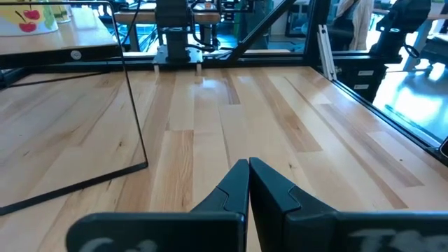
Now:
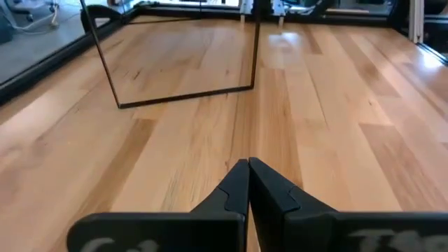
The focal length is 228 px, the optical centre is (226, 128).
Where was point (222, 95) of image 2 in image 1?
[103, 184]
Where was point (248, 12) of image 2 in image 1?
[163, 61]
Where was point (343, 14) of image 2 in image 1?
[261, 56]
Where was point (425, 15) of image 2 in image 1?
[333, 52]
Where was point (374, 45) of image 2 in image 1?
[293, 86]
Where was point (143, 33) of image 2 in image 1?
[26, 98]
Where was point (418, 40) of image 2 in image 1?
[332, 77]
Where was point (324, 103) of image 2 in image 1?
hidden
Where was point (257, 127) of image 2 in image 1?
hidden
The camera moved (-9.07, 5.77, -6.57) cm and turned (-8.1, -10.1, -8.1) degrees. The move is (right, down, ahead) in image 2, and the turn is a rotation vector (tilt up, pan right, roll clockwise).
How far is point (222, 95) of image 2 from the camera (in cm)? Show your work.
Match in image 1: (103, 184)
Lens distortion: small
Without the rotation = (103, 184) rotated by (8.1, 10.1, 8.1) degrees = (149, 134)
Parallax in x = 149 - 222 = -73 px
Pixels from centre = 149 - 226 = -77 px
Depth = (focal length * move right - pixels from centre * move ahead) / parallax = (228 * (-9.07) - (-77) * (-6.57)) / (-73) = (-2067.96 - 505.89) / (-73) = -2573.85 / (-73) = 35.3 cm
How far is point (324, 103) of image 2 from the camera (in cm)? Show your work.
Match in image 1: hidden, so can't triangulate
Estimated depth ≈ 33.5 cm
